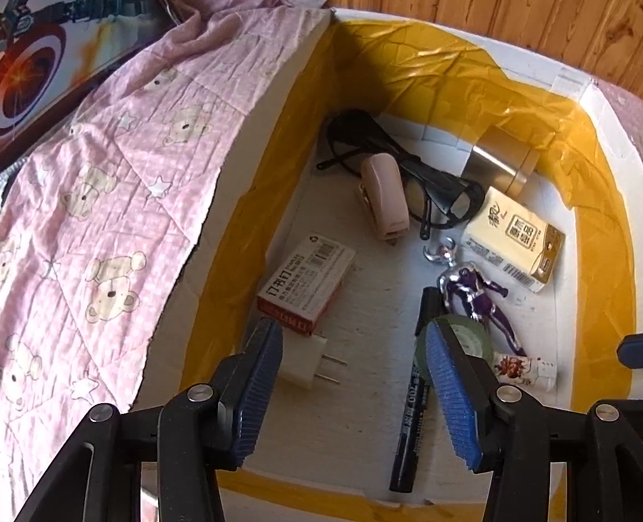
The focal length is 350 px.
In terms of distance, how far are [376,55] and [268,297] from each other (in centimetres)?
20.2

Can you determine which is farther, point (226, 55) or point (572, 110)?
point (226, 55)

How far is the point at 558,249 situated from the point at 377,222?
0.145 metres

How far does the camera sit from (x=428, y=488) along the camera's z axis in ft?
0.571

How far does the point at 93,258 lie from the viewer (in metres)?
0.250

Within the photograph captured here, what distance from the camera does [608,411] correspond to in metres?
0.060

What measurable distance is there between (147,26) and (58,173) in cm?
23.7

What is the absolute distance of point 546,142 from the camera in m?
0.259

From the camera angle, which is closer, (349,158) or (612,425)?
(612,425)

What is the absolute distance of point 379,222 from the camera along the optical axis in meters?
0.243

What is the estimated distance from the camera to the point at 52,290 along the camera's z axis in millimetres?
238

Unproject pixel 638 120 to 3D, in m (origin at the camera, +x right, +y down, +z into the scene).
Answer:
(0.509, -0.218, 0.355)

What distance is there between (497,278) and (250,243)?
18.0 centimetres

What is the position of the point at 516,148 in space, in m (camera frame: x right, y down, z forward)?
(0.159, -0.090, 0.243)

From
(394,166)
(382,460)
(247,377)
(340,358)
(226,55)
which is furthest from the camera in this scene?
(226,55)

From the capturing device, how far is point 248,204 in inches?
6.98

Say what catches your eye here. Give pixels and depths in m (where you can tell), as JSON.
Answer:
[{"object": "pink bear-print quilt", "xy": [88, 212], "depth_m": 0.275}, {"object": "small tube", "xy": [522, 366], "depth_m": 0.193}, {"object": "black marker", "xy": [412, 404], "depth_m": 0.190}, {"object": "green tape roll", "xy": [468, 339]}, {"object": "white plug", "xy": [306, 359], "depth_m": 0.201}]

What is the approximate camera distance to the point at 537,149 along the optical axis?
0.883 feet
